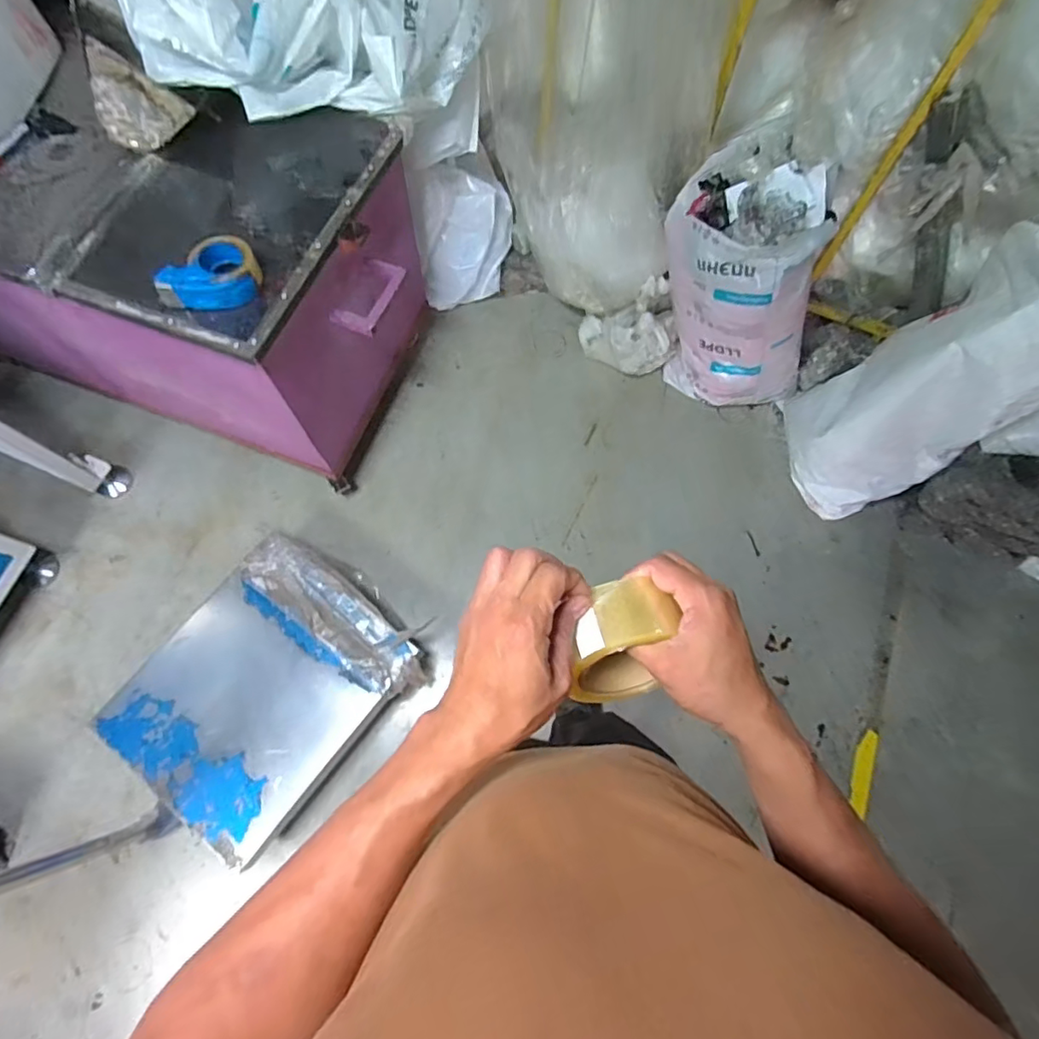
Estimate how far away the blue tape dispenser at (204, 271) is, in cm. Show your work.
Endpoints: (153, 277), (263, 277)
Real size ≈ 19.5 cm
Apparent size = 263 − 153 = 110 px
Focal length ≈ 570 px
Depth = focal length × real size ÷ apparent size = 570 × 19.5 ÷ 110 = 101.0 cm
